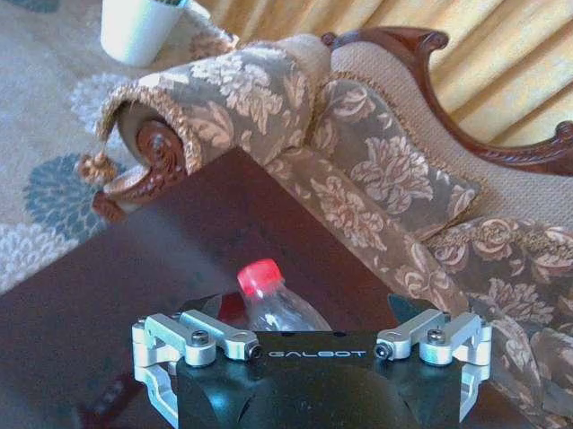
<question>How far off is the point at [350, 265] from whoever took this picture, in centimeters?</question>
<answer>39.6cm.</answer>
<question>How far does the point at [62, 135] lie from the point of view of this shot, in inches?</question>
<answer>48.7in.</answer>
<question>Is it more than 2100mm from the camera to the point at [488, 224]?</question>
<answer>Nope.</answer>
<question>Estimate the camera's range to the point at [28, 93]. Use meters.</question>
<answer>1.255m.</answer>
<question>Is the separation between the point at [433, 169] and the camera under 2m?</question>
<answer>Yep.</answer>
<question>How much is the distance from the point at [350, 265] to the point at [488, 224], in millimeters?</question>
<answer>1064mm.</answer>
